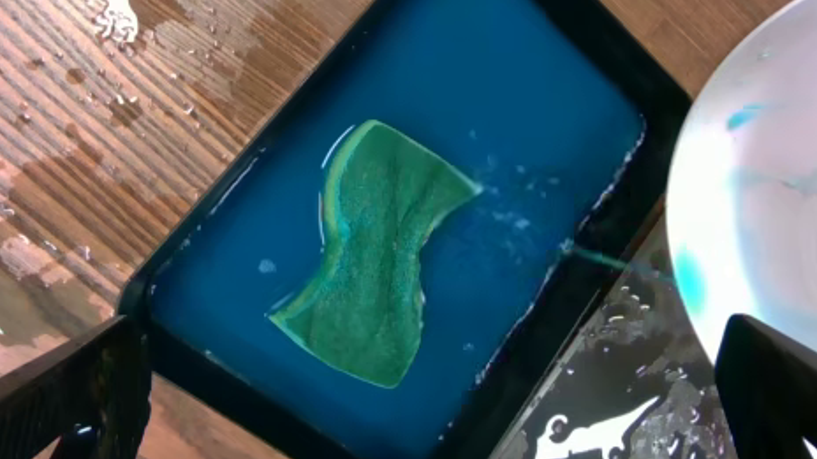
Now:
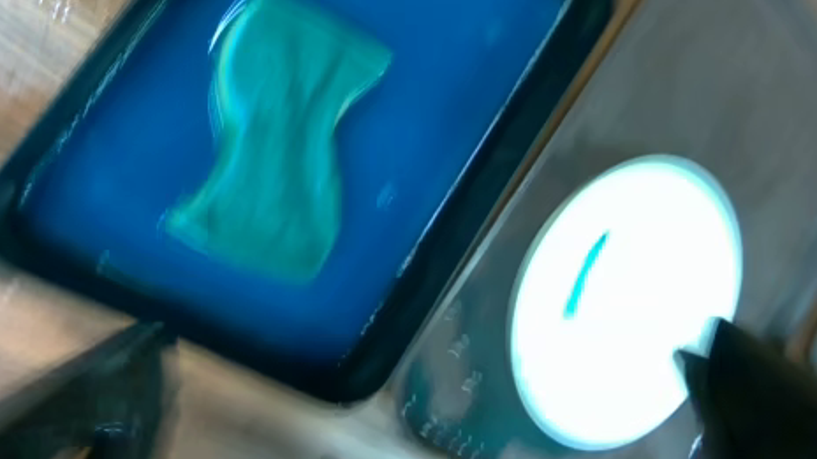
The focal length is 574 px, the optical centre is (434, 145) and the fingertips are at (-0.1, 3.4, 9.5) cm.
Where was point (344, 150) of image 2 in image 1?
[431, 266]
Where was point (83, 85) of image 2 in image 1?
[215, 194]
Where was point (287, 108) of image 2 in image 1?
[385, 223]
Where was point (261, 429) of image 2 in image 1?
out of view
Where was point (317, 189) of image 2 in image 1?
[405, 301]
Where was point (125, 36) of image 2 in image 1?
[254, 152]
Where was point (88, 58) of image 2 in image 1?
[225, 171]
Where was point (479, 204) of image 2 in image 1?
[556, 325]
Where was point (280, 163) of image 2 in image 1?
[374, 274]
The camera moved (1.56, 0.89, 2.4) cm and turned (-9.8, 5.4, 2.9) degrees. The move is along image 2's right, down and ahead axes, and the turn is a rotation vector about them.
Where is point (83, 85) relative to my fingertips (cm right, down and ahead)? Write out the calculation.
Same point in image 1: (215, 194)
Lens distortion: small
With the camera's turn undone = (215, 194) rotated by (9.8, -5.4, -2.9) degrees = (151, 108)
Disparity in x = 151 - 83 = 68 px
Pixels from centre = 151 - 434 = -283 px
Depth = (focal length * move right - pixels from centre * move ahead) / disparity = (574 * 1.56 - (-283) * 2.4) / 68 = (895.44 - (-679.2)) / 68 = 1574.64 / 68 = 23.2 cm
Right of the camera ≈ -14.4 cm
Down from the camera ≈ -2.5 cm
Offset = (right, down, depth) - fingertips = (-14.4, -2.5, 23.2) - (-0.1, 3.4, 9.5) = (-14.3, -5.9, 13.7) cm
Between the fingers? no
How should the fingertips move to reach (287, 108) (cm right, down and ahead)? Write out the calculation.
Same point in image 1: (385, 223)
Lens distortion: small
With the camera's turn undone = (385, 223) rotated by (9.8, -5.4, -2.9) degrees = (332, 128)
Disparity in x = 332 - 287 = 45 px
Pixels from centre = 332 - 434 = -102 px
Depth = (focal length * move right - pixels from centre * move ahead) / disparity = (574 * 1.56 - (-102) * 2.4) / 45 = (895.44 - (-244.8)) / 45 = 1140.24 / 45 = 25.3 cm
Right of the camera = (x - centre x) * depth / focal length = (287 - 434) * 25.3 / 574 = -6.5 cm
Down from the camera = (y - centre y) * depth / focal length = (108 - 145) * 25.3 / 574 = -1.6 cm
Offset = (right, down, depth) - fingertips = (-6.5, -1.6, 25.3) - (-0.1, 3.4, 9.5) = (-6.4, -5.0, 15.8) cm
Between the fingers? no
